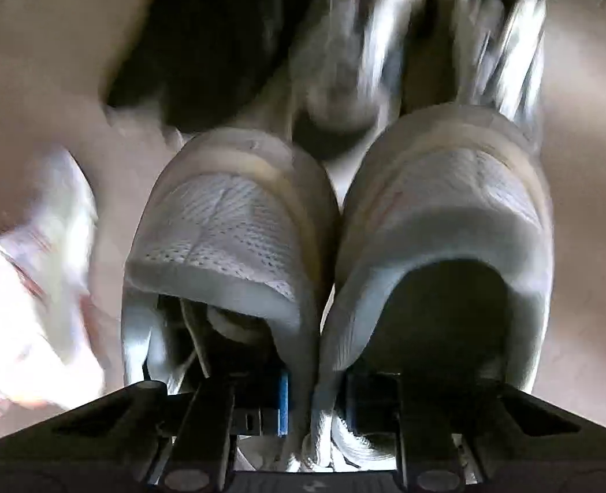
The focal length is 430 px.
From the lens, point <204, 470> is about 5.7 centimeters away.
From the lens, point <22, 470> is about 5.0 centimeters away.
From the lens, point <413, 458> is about 6.0 centimeters away.
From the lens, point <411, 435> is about 6.6 centimeters away.
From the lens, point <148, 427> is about 7.0 centimeters away.
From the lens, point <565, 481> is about 4.8 centimeters away.
